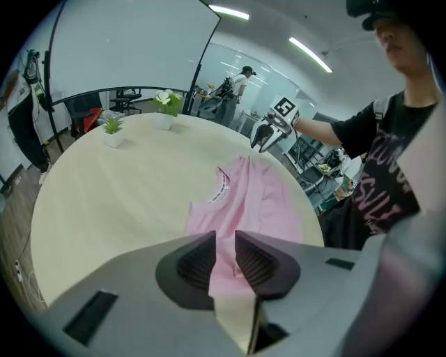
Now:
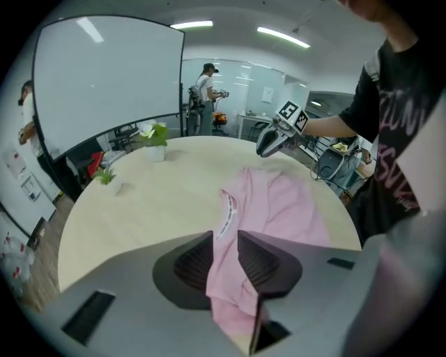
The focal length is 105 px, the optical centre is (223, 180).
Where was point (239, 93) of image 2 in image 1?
[250, 92]
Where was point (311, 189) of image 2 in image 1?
[292, 189]
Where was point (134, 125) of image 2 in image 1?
[138, 91]
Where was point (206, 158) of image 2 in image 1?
[208, 140]
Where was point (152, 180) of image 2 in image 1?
[156, 144]
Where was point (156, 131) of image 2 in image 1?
[171, 100]
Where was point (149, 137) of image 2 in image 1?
[163, 103]
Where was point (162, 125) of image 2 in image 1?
[177, 97]
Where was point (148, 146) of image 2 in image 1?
[158, 112]
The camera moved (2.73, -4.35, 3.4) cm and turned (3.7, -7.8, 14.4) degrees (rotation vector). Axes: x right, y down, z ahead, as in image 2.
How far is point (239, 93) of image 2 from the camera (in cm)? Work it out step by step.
Same point in image 1: (250, 92)
Lens distortion: too large to triangulate
Depth by eye ≈ 270.4 cm
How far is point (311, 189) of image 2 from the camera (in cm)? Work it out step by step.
Same point in image 1: (292, 189)
Lens distortion: too large to triangulate
Depth by eye ≈ 33.0 cm
